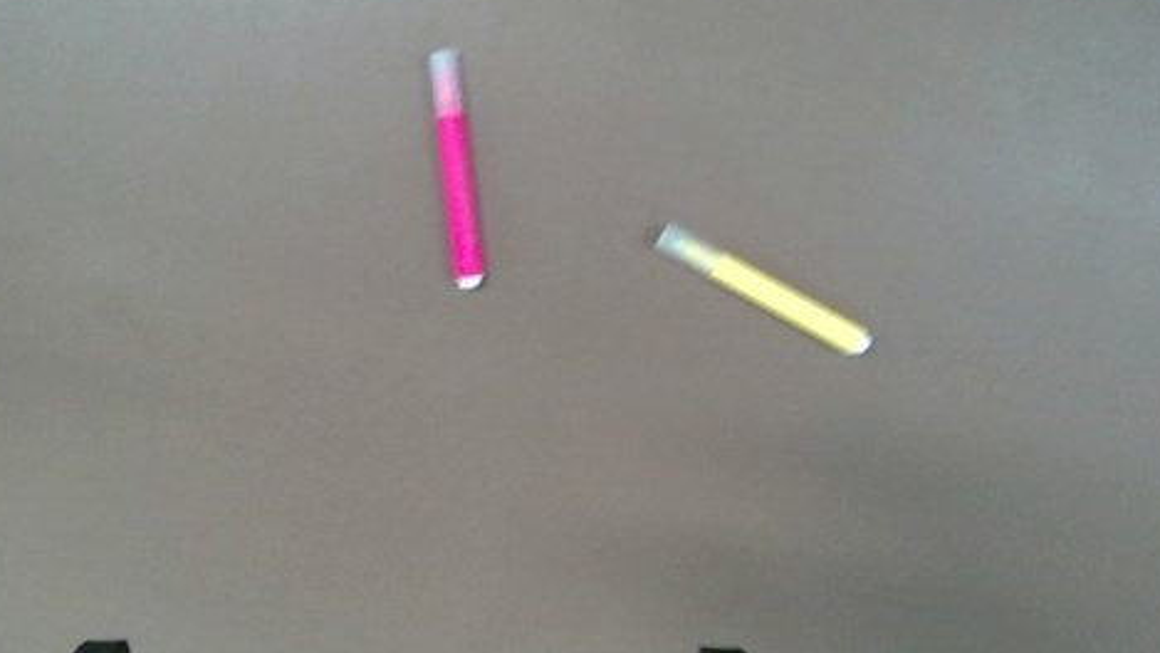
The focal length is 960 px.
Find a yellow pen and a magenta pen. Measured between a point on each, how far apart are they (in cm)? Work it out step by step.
Yellow pen: pixel (765, 290), depth ≈ 54.2 cm
Magenta pen: pixel (461, 169), depth ≈ 54.6 cm
Offset across the image ≈ 18.6 cm
Depth offset = 54.6 − 54.2 = 0.4 cm
Distance = √(offset across the image² + depth offset²) = √(18.6² + 0.4²) = 18.6 cm
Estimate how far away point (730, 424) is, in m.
0.563
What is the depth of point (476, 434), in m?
0.577
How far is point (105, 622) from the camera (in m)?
0.621
